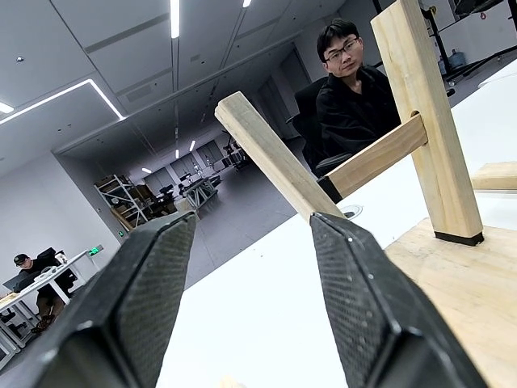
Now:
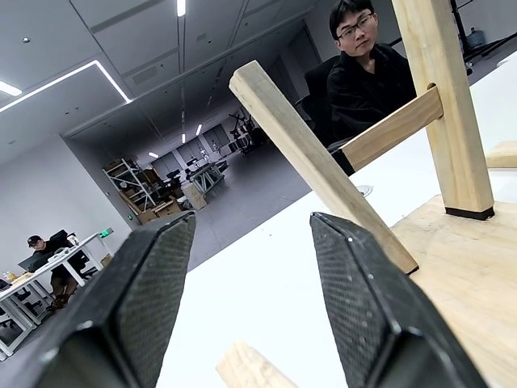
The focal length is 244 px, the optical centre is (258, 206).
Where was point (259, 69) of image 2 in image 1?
[243, 100]
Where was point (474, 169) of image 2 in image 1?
[461, 195]
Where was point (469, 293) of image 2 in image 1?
[463, 327]
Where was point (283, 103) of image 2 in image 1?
[268, 133]
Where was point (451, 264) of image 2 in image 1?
[443, 294]
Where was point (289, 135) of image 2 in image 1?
[275, 164]
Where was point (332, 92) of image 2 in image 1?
[321, 111]
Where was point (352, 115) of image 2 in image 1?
[341, 134]
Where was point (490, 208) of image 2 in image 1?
[479, 233]
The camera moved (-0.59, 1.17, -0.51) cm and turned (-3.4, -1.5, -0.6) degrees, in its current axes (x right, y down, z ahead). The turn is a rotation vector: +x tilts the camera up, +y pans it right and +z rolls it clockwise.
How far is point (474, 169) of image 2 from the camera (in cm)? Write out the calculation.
Match in image 1: (461, 195)
Lens distortion: small
With the camera's turn undone = (461, 195) rotated by (3.4, 1.5, 0.6) degrees = (473, 182)
Shift in y = 182 - 169 = 13 px
Pixels from centre = 182 - 206 = -24 px
Depth = (focal length × move down - pixels from centre × move ahead) / shift = (244 × 1.17 - (-24) × (-0.51)) / 13 = (285.48 - 12.24) / 13 = 273.24 / 13 = 21.0 cm
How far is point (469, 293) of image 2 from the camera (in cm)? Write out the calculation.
Match in image 1: (463, 327)
Lens distortion: small
With the camera's turn undone = (463, 327) rotated by (3.4, 1.5, 0.6) degrees = (467, 314)
Shift in y = 314 - 293 = 21 px
Pixels from centre = 314 - 206 = 108 px
Depth = (focal length × move down - pixels from centre × move ahead) / shift = (244 × 1.17 - 108 × (-0.51)) / 21 = (285.48 - (-55.08)) / 21 = 340.56 / 21 = 16.2 cm
